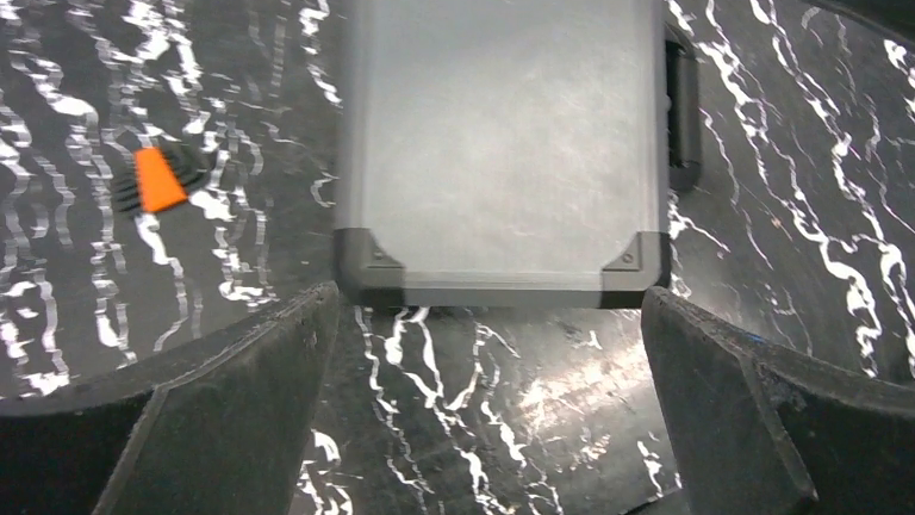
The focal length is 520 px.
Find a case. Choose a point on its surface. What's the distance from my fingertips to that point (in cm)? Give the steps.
Where the fingertips would meet: at (487, 296), depth ~ 14.9 cm
Case: at (503, 169), depth ~ 32.2 cm
Ahead = object depth - fingertip depth = 32.2 - 14.9 = 17.3 cm
Right of the fingertips ~ 0.7 cm
Down from the fingertips ~ -5.8 cm
Distance = sqrt(ahead**2 + right**2 + down**2) = sqrt(17.3**2 + 0.7**2 + (-5.8)**2) = 18.3 cm
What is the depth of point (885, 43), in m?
0.452
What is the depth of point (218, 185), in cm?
41.7
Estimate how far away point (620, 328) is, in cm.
41.6
